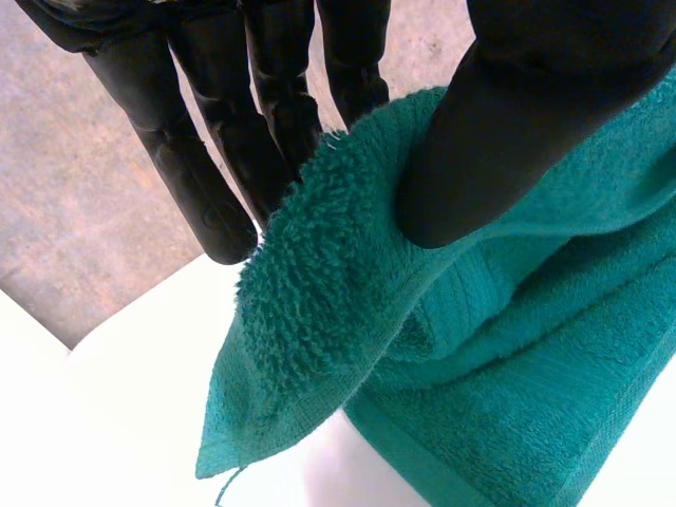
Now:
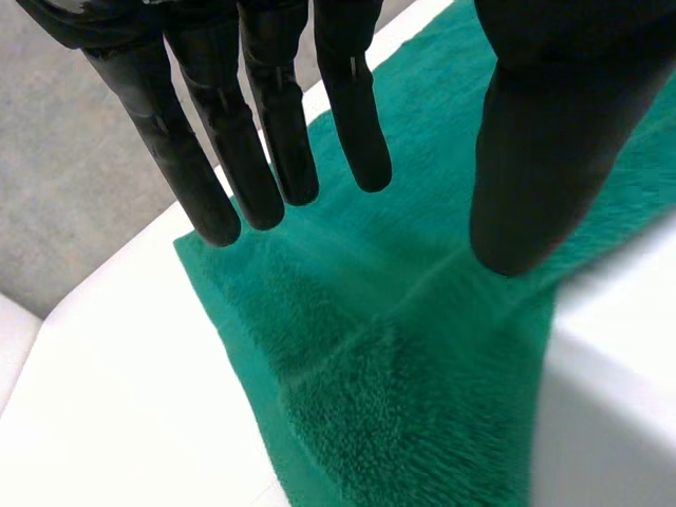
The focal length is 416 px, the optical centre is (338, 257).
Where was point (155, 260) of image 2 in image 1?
[182, 310]
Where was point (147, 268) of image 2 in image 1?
[174, 317]
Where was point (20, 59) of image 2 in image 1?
[92, 122]
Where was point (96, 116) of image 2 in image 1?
[147, 173]
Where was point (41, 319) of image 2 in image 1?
[69, 348]
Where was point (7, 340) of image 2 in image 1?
[39, 367]
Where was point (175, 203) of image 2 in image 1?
[205, 254]
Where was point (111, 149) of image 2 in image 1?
[155, 202]
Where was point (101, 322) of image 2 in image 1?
[127, 364]
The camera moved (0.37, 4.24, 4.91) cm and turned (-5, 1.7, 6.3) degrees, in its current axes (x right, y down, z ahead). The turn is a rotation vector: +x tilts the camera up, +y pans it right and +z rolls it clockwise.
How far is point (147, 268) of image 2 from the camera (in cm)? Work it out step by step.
In image 1: (174, 317)
Lens distortion: small
Corrected for the turn = (174, 317) rotated by (5, -1.7, -6.3) degrees = (167, 299)
Shift in y = 299 - 268 = 31 px
Pixels from centre = 299 - 257 = 42 px
Depth = (focal length * move down - pixels from centre * move ahead) / shift = (416 * 4.24 - 42 * 4.91) / 31 = (1763.84 - 206.22) / 31 = 1557.62 / 31 = 50.2 cm
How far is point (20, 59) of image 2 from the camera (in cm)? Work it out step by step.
In image 1: (92, 122)
Lens distortion: small
Corrected for the turn = (92, 122) rotated by (5, -1.7, -6.3) degrees = (51, 108)
Shift in y = 108 - 59 = 49 px
Pixels from centre = 108 - 257 = -149 px
Depth = (focal length * move down - pixels from centre * move ahead) / shift = (416 * 4.24 - (-149) * 4.91) / 49 = (1763.84 - (-731.59)) / 49 = 2495.43 / 49 = 50.9 cm
